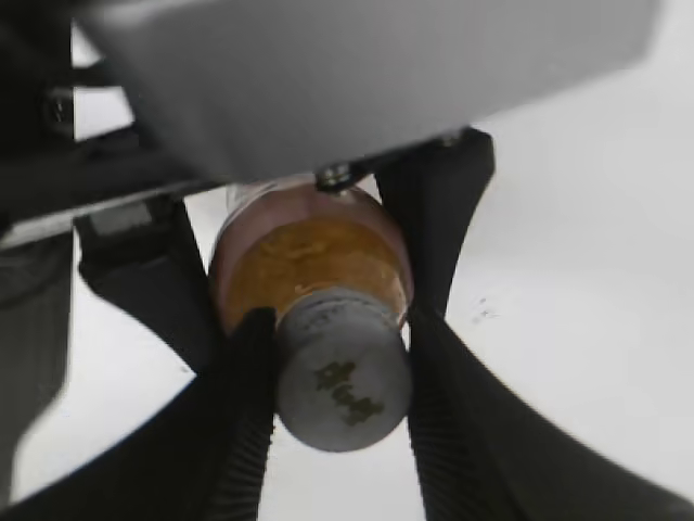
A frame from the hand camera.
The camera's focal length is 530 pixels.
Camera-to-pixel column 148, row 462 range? 2.6 in, roughly.
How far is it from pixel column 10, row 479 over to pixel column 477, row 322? I'd say 12.1 in.
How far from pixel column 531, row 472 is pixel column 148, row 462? Somewhere around 1.8 in.
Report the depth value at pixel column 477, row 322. About 14.0 in from the camera.
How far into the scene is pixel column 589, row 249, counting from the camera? Estimated at 14.1 in.
